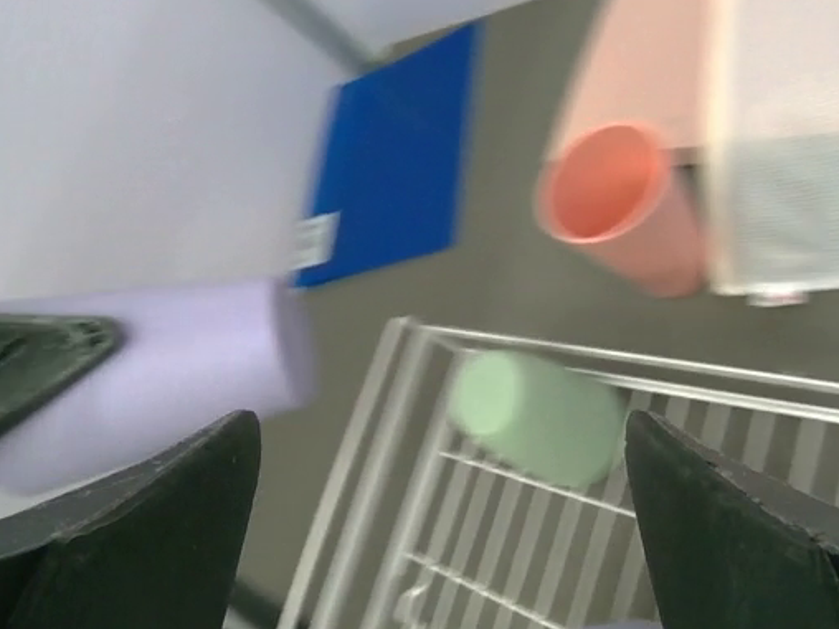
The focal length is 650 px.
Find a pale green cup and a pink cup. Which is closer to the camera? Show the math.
Pale green cup: at (552, 421), depth: about 38.4 cm
Pink cup: at (611, 200), depth: about 46.9 cm
Comparison: 38.4 < 46.9
Closer to the camera: pale green cup
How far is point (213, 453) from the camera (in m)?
0.12
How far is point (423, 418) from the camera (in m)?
0.61
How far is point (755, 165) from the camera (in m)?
0.46
